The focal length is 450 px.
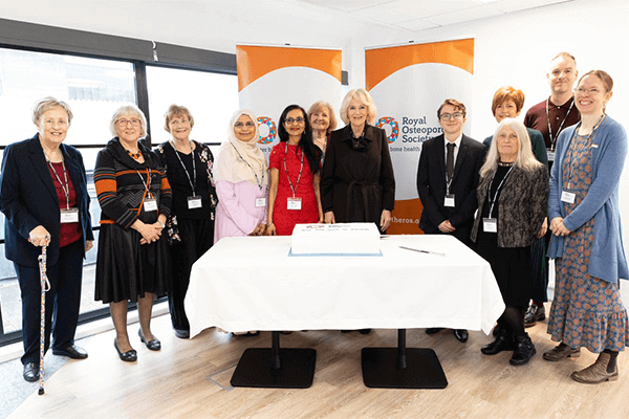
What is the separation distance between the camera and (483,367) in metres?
2.79

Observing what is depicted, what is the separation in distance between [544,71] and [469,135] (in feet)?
4.58

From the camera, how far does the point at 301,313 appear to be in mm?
2201

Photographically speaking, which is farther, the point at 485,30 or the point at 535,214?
the point at 485,30

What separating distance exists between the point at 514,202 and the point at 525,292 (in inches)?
22.1

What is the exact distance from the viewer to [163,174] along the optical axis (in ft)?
9.78

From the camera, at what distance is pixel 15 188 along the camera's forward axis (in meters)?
2.65

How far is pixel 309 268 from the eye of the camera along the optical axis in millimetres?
2156

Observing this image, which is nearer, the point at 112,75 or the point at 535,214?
the point at 535,214

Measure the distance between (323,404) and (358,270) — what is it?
81 centimetres

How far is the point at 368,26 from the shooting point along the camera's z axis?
538 centimetres

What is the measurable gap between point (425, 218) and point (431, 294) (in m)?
1.15

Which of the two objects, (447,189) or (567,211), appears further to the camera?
(447,189)

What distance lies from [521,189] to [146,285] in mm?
2405

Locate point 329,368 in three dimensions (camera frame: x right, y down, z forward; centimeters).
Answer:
(9, 99, 281)

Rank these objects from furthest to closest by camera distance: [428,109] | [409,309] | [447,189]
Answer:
[428,109], [447,189], [409,309]

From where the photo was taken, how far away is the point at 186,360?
2971 mm

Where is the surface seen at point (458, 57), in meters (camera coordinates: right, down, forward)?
(1.15, -1.21, 3.59)

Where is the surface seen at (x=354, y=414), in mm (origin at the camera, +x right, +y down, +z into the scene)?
(207, 1049, 2307)

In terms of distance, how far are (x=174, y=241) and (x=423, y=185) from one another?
1.81 m

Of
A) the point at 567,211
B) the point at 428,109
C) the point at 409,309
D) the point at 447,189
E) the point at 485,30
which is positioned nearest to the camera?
the point at 409,309

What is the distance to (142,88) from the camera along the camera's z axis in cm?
377

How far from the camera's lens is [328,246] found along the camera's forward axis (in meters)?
2.28
